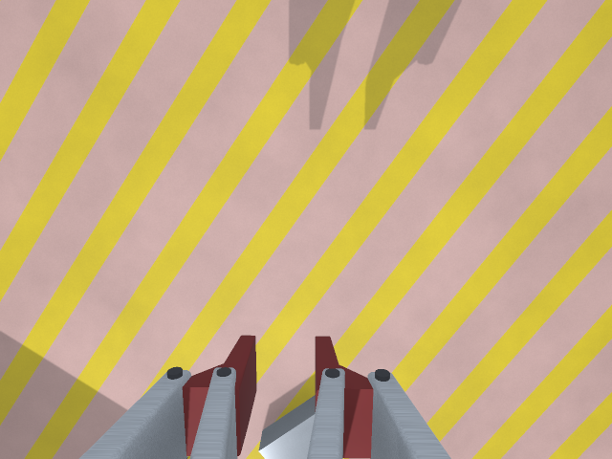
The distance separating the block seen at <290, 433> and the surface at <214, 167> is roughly 16.7 centimeters.
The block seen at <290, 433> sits 23.7 centimeters from the camera.
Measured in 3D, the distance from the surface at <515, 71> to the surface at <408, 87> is 6.0 centimeters.
